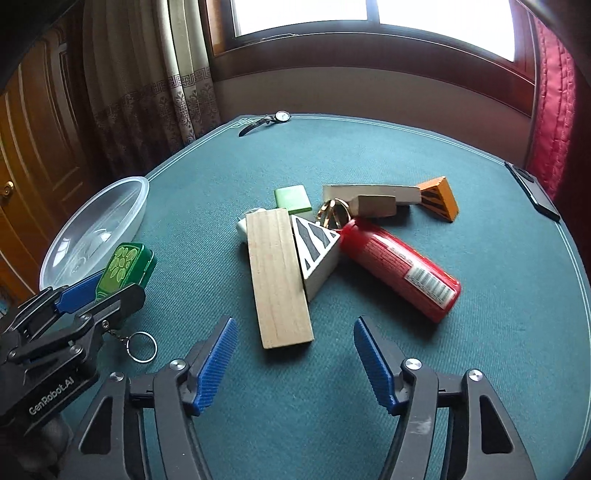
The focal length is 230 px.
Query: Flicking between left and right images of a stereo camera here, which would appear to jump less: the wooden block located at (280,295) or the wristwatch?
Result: the wristwatch
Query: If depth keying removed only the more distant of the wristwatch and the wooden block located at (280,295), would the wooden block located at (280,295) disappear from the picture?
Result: no
